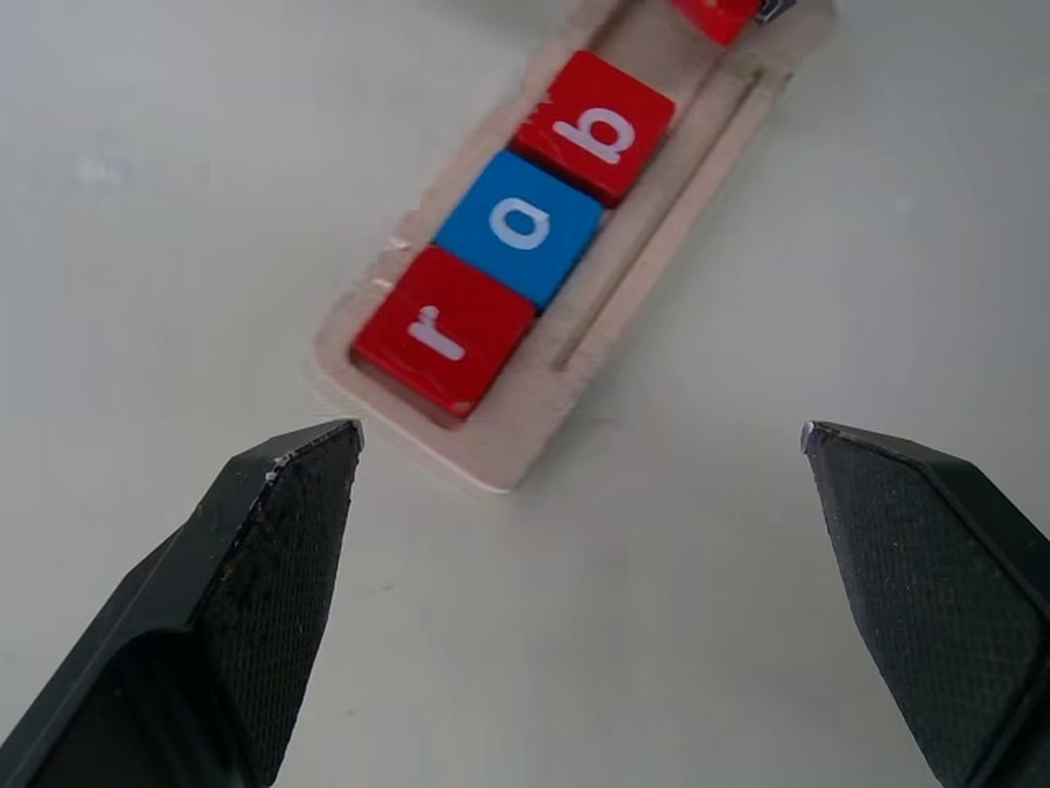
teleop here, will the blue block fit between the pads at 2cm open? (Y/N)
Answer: N.
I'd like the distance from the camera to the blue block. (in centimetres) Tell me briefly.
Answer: The blue block sits about 15.4cm away.
